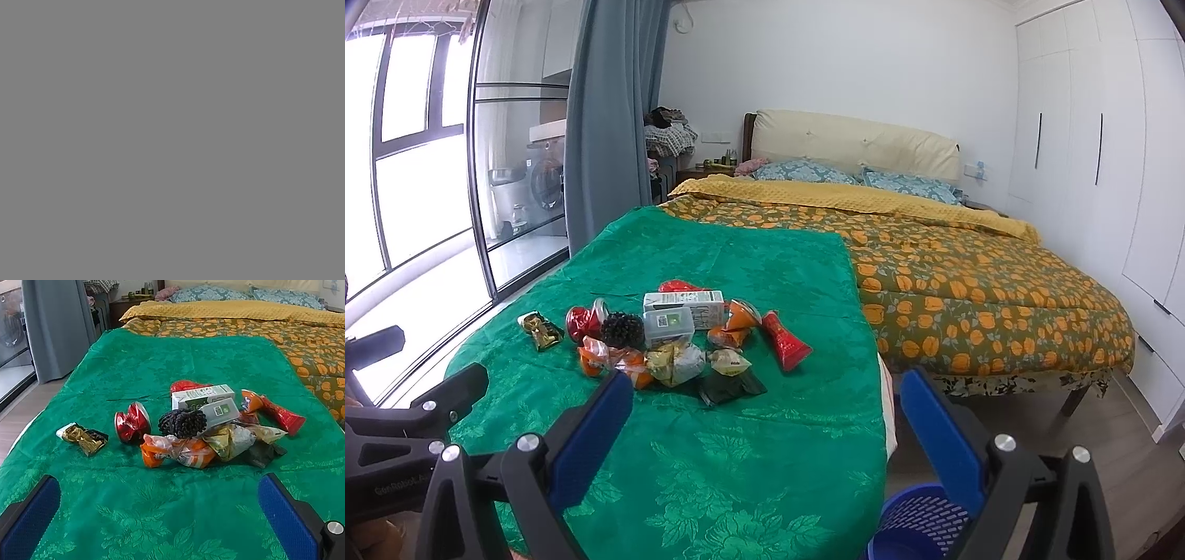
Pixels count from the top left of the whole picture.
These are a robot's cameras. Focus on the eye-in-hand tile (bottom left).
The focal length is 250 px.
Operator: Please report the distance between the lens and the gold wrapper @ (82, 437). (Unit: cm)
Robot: roughly 40.7 centimetres
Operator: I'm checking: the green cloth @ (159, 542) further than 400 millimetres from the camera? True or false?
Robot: false
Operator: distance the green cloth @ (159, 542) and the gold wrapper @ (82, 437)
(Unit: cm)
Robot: roughly 23.3 centimetres
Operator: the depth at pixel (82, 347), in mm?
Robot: roughly 1953 millimetres
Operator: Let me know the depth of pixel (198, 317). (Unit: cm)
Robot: roughly 124.1 centimetres
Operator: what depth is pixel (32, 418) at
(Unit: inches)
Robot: roughly 55.6 inches
